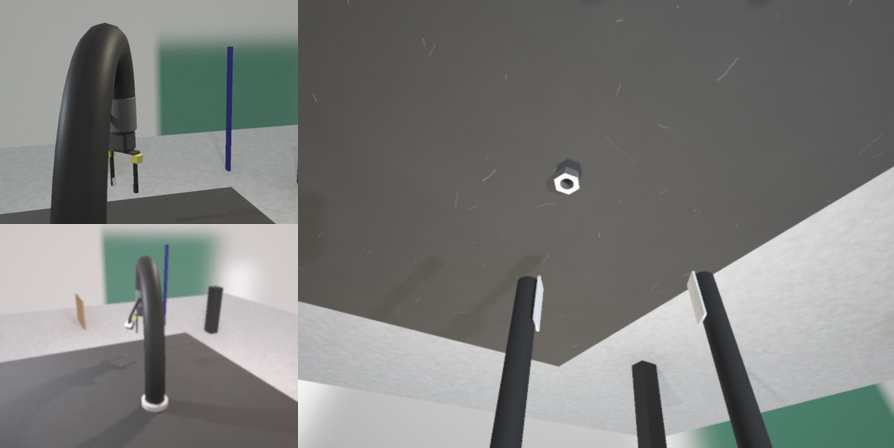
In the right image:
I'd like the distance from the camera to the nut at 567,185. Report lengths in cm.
23.0 centimetres.
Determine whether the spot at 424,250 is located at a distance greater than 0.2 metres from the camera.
Yep.
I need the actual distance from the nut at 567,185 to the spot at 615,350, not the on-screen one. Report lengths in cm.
277.7 centimetres.
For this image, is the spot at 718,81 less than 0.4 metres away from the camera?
Yep.
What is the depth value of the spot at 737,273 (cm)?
194.1 centimetres.
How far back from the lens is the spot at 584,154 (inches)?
8.5 inches.
